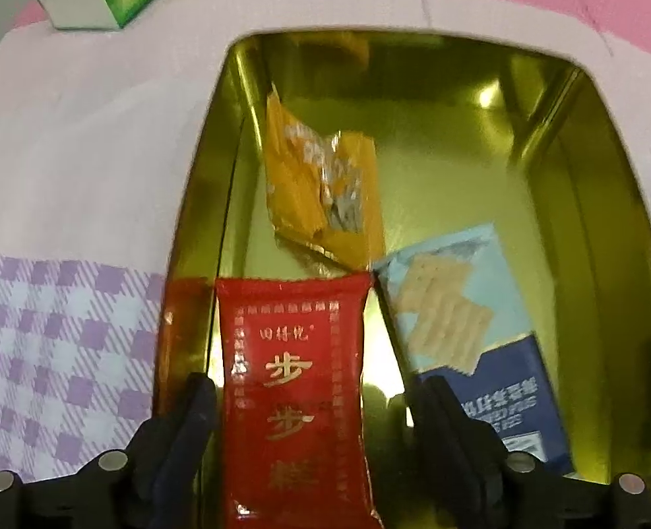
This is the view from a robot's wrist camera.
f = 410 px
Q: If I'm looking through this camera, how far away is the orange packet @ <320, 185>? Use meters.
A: 0.15 meters
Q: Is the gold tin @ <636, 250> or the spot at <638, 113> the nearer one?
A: the gold tin @ <636, 250>
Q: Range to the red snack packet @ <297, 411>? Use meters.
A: 0.14 meters
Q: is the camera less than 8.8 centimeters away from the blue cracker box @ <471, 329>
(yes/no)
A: no
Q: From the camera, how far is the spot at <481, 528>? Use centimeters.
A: 6 centimeters
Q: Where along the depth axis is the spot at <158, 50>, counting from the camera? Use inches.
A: 9 inches
